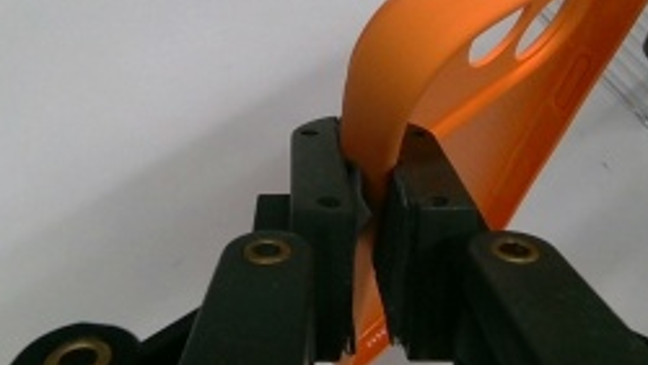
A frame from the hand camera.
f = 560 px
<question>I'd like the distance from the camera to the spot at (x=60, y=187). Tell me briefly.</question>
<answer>Estimated at 0.221 metres.</answer>
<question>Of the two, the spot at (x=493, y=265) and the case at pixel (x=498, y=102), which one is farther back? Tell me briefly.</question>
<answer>the case at pixel (x=498, y=102)</answer>
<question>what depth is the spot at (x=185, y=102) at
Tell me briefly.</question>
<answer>Around 0.244 metres.</answer>
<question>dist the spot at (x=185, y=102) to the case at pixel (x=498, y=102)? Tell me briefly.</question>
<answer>About 0.156 metres, straight-line.</answer>
